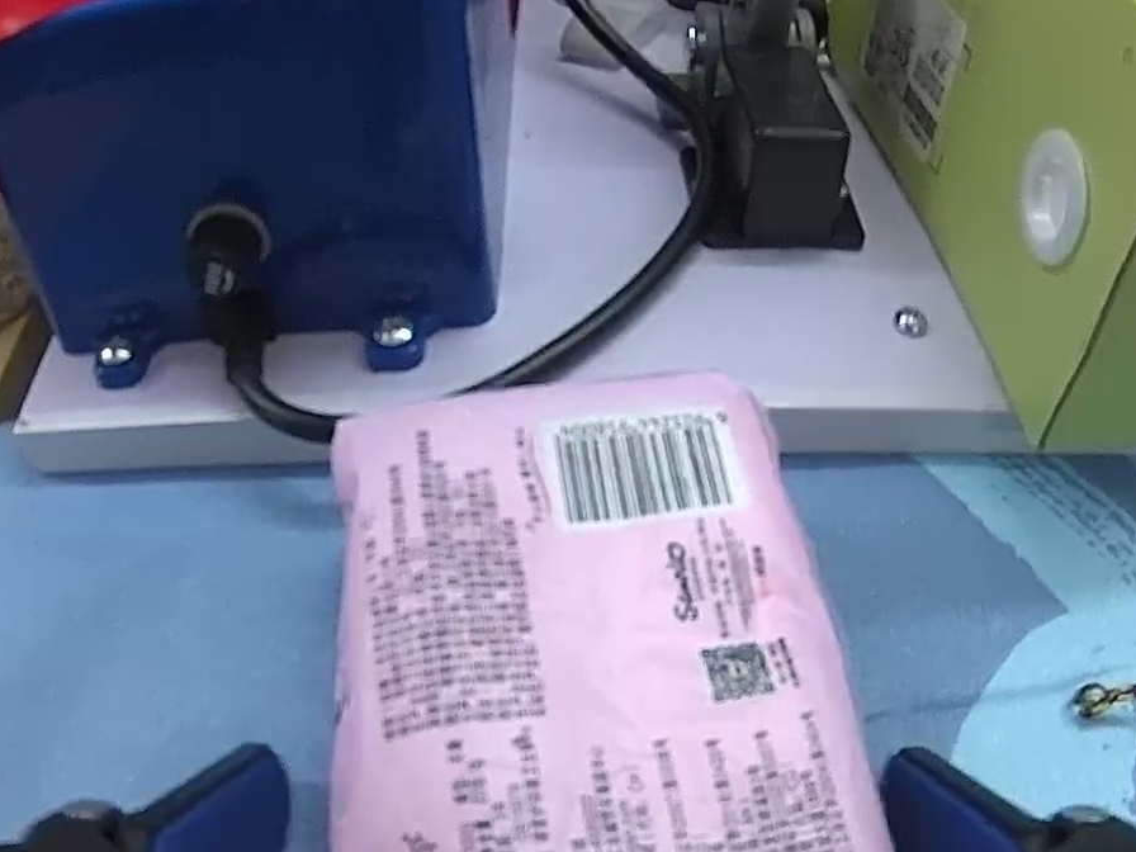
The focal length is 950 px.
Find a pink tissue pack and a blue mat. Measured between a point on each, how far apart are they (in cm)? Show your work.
Pink tissue pack: pixel (591, 649), depth ~ 12.6 cm
Blue mat: pixel (84, 599), depth ~ 16.7 cm
Difference in the image plane ~ 10.0 cm
Depth difference = 16.7 - 12.6 = 4.1 cm
Total distance = sqrt(difference in the image plane**2 + depth difference**2) = sqrt(10.0**2 + 4.1**2) = 10.8 cm
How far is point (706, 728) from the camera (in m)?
0.121
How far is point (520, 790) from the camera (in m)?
0.116
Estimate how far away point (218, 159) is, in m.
0.149
